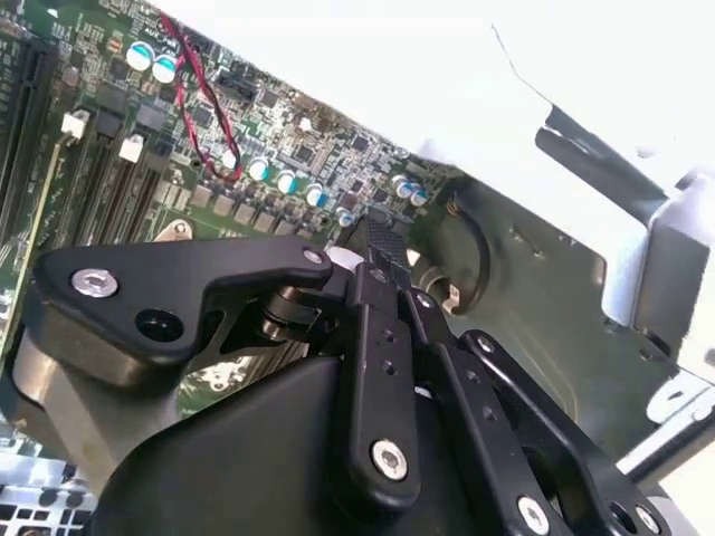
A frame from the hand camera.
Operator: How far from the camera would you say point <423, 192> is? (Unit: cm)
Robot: 21.8cm
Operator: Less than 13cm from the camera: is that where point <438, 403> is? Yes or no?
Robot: yes
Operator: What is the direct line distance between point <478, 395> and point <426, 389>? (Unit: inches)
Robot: 0.5in
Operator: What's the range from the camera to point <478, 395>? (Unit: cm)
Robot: 8.8cm
